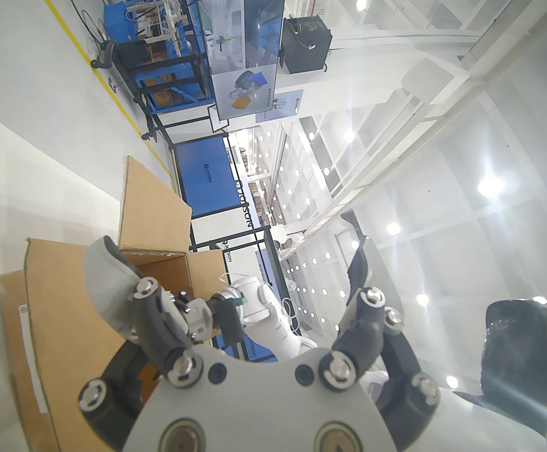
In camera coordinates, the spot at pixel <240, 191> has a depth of 3.37 meters.
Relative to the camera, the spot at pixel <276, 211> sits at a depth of 6.42 meters.
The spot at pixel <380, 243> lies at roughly 5.24 meters from the camera.
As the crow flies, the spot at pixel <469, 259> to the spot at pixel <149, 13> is 6.45 meters.
